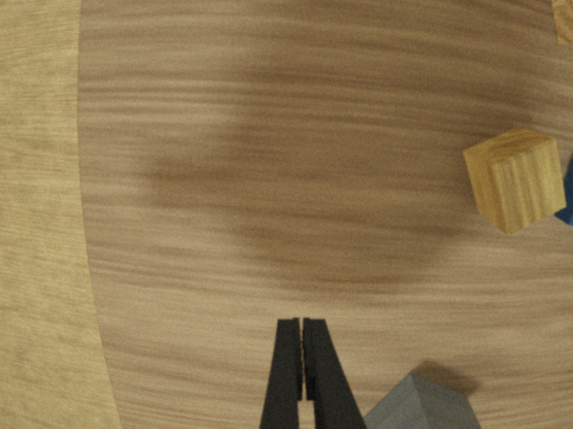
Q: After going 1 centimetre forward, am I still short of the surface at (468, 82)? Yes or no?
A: yes
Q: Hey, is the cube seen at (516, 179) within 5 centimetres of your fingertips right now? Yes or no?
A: no
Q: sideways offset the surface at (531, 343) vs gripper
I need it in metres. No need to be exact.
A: For the surface at (531, 343): 0.11 metres to the right.
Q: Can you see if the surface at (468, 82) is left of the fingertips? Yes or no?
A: no
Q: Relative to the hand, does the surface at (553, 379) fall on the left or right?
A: Right, that's it.
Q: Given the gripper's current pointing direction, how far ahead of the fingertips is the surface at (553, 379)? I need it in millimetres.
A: Estimated 25 millimetres.
